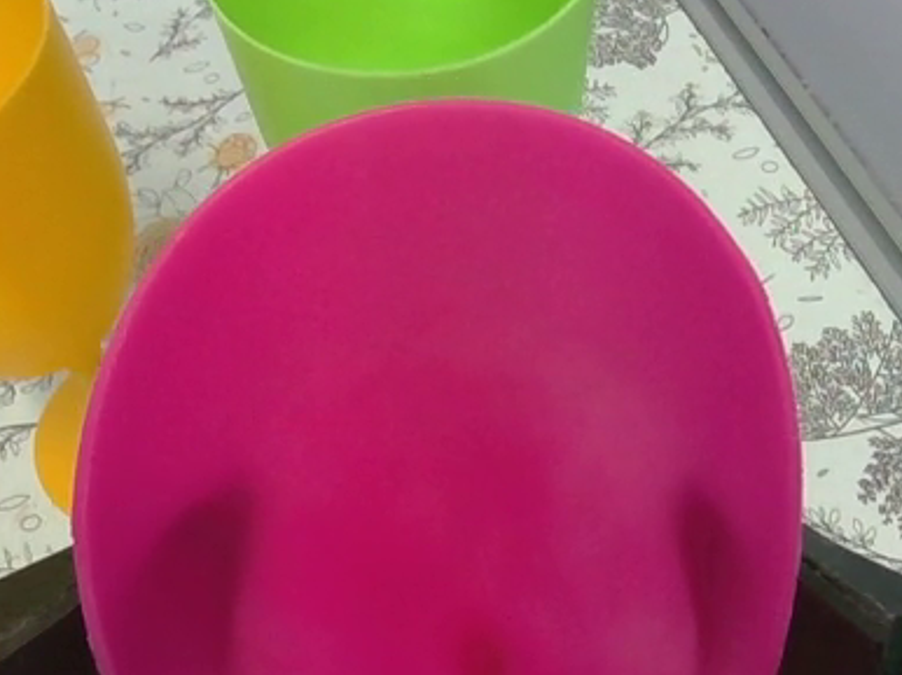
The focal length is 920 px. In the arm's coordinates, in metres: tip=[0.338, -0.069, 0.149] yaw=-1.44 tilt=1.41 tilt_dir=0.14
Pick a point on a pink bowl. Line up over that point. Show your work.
Pink bowl: pixel (438, 482)
Where the gripper would land: (459, 500)
Error right in the picture ~ 0.000 m
Error up in the picture ~ -0.010 m
Picture right, in the arm's axes = (cos(yaw), sin(yaw)) = (cos(-1.44), sin(-1.44)) = (0.130, -0.991)
Picture up, in the arm's axes = (-sin(yaw), cos(yaw)) = (0.991, 0.130)
Move = error right * picture right + error up * picture up = 0.000 * (0.130, -0.991) + (-0.010) * (0.991, 0.130) = (-0.010, -0.001) m
New position = tip + move = (0.338, -0.069) + (-0.010, -0.001) = (0.328, -0.070) m
Distance to move = sqrt((-0.010)**2 + (-0.001)**2) = 0.010 m
Lined up before the move (within 0.02 m)? 0.010 < 0.02, so yes
